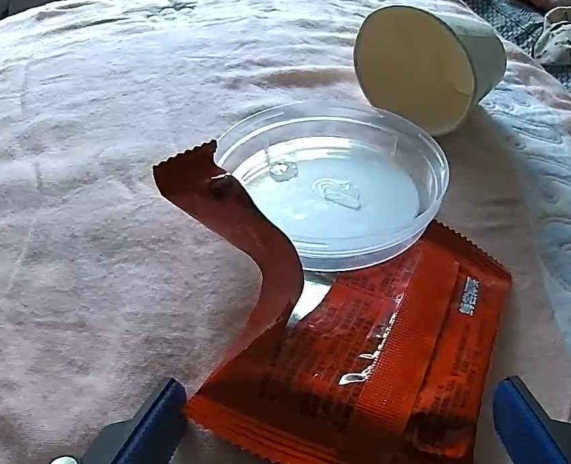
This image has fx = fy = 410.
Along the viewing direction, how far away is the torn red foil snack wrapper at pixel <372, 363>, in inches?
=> 4
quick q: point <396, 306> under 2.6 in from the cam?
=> no
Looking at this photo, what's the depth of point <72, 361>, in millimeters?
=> 122
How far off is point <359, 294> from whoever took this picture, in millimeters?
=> 131
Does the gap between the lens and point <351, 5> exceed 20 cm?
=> yes
